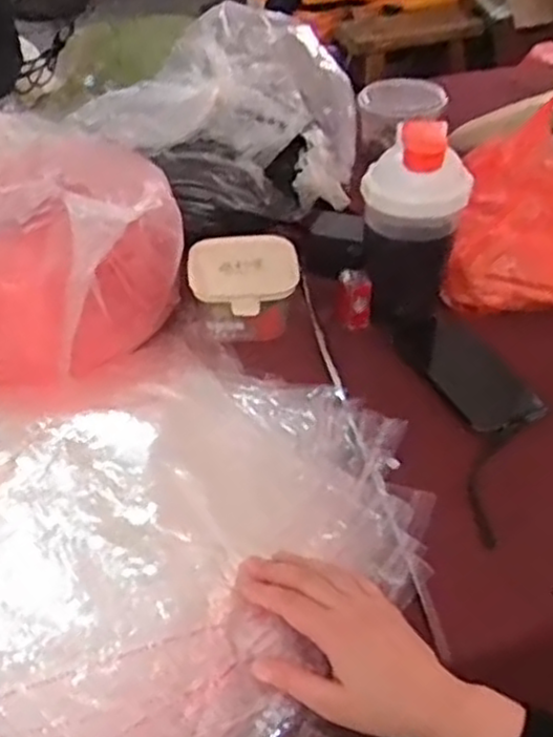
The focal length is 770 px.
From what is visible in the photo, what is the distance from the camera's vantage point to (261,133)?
1.053 metres

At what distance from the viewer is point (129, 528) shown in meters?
0.565

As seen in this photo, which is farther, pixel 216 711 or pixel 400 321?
pixel 400 321

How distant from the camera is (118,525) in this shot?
0.567 m

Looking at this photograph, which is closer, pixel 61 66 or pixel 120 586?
pixel 120 586

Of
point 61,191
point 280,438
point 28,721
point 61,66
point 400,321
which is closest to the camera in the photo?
point 28,721

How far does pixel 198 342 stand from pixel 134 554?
1.022 feet

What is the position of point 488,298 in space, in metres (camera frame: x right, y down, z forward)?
(0.230, -0.073, 0.882)

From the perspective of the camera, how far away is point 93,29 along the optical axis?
161.8cm

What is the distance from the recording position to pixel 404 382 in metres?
0.795

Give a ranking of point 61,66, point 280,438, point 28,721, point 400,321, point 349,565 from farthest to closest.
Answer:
point 61,66
point 400,321
point 280,438
point 349,565
point 28,721

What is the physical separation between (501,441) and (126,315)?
14.82 inches

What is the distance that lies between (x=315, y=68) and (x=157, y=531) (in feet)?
2.051

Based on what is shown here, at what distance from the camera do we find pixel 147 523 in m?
0.569

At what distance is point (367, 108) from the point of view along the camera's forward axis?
121.4 centimetres

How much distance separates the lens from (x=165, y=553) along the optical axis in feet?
1.808

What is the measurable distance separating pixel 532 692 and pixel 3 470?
25.32 inches

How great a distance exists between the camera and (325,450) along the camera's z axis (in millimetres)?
635

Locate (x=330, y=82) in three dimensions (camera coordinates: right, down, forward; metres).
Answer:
(0.059, -0.329, 0.957)

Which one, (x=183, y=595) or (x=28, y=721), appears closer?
(x=28, y=721)

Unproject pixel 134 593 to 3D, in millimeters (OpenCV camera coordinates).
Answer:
(-100, 159, 521)

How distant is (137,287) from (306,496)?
0.899 ft

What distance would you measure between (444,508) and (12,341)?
46.9 centimetres
